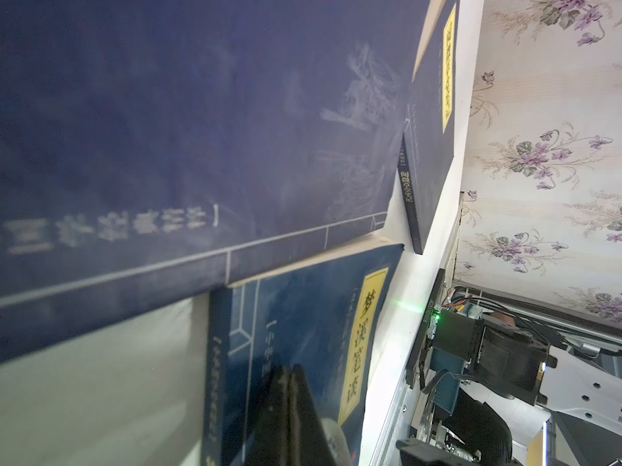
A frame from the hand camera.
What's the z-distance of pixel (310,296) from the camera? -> 0.099 m.
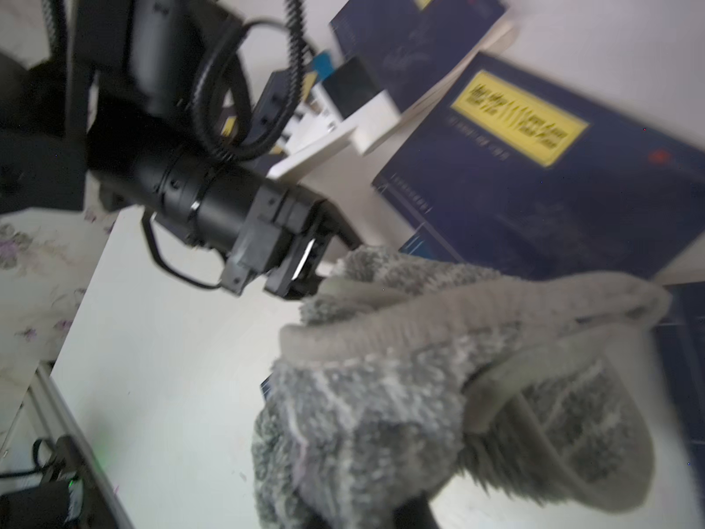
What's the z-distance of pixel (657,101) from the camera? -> 0.172 m.
